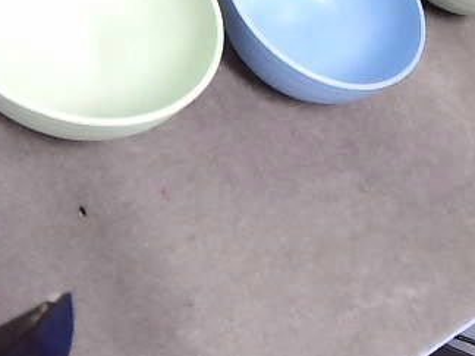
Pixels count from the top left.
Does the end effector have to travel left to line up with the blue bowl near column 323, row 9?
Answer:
No.
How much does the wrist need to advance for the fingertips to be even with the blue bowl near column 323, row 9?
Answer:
The blue bowl near column 323, row 9 is 14.1 inches ahead.
